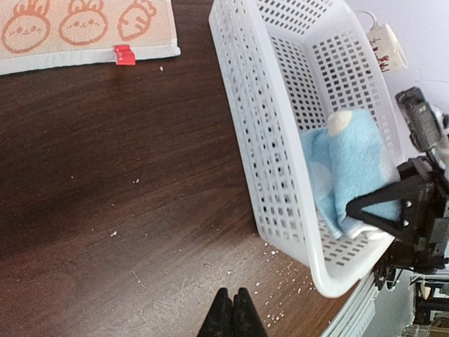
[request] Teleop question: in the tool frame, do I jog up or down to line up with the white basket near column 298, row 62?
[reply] Up.
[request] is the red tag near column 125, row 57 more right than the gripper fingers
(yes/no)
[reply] No.
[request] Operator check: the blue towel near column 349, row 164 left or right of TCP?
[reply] Right.
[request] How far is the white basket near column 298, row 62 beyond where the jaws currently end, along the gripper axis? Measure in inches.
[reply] About 12.1 inches.
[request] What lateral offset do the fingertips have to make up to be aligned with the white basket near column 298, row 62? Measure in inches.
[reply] Right: 4.0 inches.
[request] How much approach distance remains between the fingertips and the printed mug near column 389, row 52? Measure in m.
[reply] About 0.304 meters.
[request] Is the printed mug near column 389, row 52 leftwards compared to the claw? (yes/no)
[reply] No.
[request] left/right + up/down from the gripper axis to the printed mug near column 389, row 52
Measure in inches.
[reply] Right: 10.5 inches and up: 6.0 inches.
